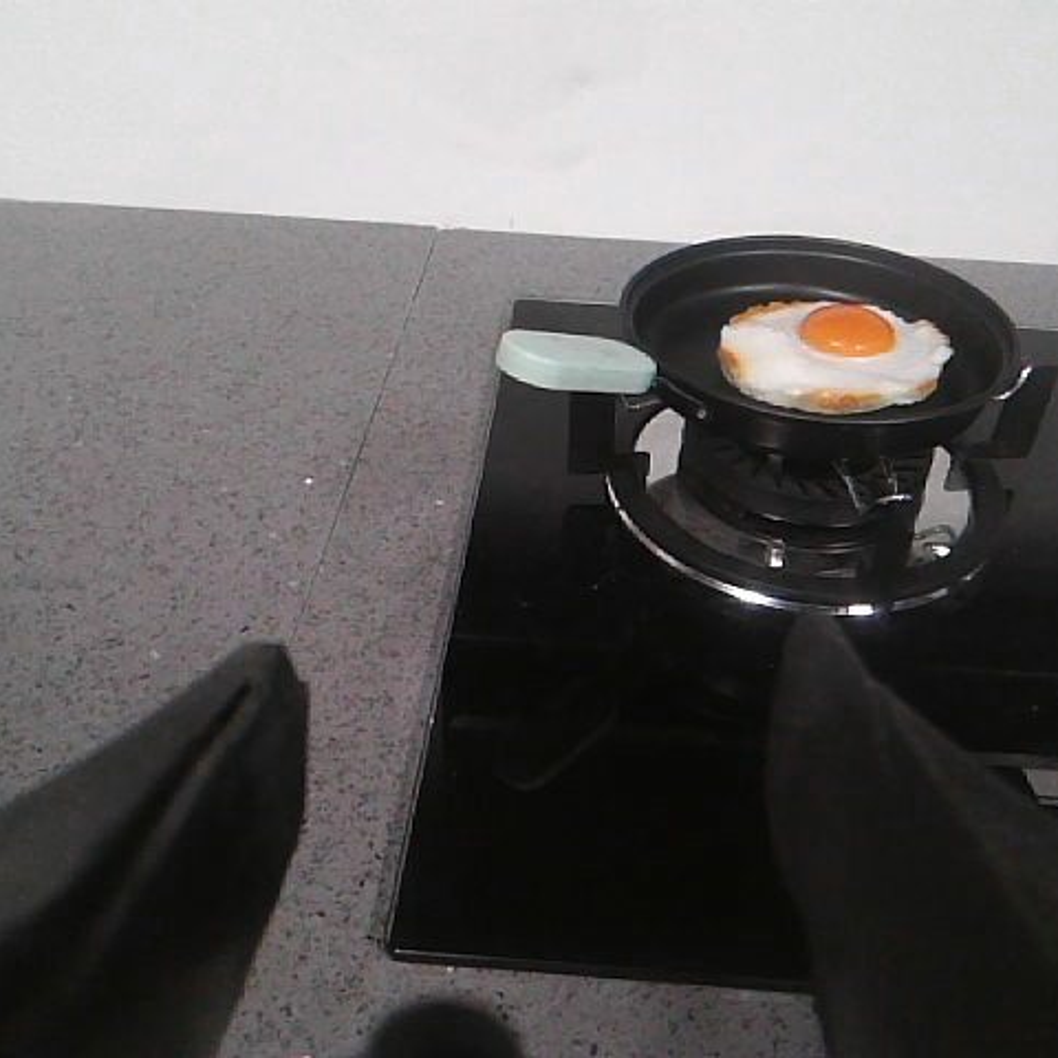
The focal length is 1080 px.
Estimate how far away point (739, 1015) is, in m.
0.309
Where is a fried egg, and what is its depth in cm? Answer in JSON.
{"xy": [834, 358], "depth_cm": 45.5}
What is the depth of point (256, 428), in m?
0.535
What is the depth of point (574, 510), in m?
0.488
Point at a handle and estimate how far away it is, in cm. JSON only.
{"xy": [541, 358], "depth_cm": 36.2}
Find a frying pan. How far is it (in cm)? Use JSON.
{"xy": [682, 298], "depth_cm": 50.3}
